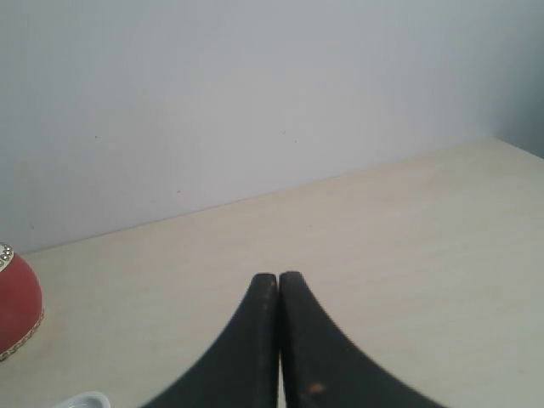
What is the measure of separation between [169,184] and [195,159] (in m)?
0.061

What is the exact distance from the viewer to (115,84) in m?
0.557

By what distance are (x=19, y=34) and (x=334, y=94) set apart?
1.348ft

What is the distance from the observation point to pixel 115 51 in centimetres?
53.3

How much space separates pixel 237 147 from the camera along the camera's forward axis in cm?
62.9

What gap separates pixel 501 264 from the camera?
43.1 centimetres

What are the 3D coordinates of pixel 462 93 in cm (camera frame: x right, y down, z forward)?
(29.1, -14.5, 64.2)

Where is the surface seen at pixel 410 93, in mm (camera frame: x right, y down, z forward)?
(207, -142, 628)

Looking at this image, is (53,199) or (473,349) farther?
(53,199)

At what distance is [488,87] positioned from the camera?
64.3 centimetres

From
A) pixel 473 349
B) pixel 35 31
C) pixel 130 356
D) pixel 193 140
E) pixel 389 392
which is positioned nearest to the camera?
pixel 389 392

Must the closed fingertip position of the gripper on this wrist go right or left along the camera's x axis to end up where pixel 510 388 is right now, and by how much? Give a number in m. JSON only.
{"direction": "right", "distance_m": 0.174}

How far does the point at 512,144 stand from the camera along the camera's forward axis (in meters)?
0.706

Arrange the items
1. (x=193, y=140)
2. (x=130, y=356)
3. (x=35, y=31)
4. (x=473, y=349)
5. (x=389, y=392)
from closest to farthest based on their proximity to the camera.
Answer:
(x=389, y=392) < (x=473, y=349) < (x=130, y=356) < (x=35, y=31) < (x=193, y=140)

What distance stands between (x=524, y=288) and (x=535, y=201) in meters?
0.173

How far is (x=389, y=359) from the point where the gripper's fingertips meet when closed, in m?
0.273

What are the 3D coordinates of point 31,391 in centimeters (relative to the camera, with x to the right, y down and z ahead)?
(-22.2, 18.7, 39.0)

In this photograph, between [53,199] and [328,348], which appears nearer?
[328,348]

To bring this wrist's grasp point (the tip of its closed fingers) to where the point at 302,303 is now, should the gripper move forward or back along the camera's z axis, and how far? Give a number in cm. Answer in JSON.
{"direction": "back", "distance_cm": 2.4}

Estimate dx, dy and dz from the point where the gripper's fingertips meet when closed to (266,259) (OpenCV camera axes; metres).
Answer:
(-0.007, 0.053, 0.393)

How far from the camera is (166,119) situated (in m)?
0.591

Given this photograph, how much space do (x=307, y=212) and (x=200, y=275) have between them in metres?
0.182

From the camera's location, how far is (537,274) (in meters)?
0.408

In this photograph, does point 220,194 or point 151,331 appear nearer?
point 151,331

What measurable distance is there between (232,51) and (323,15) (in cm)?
12.8

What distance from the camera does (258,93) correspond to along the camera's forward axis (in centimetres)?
59.1

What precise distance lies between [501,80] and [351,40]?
9.87 inches
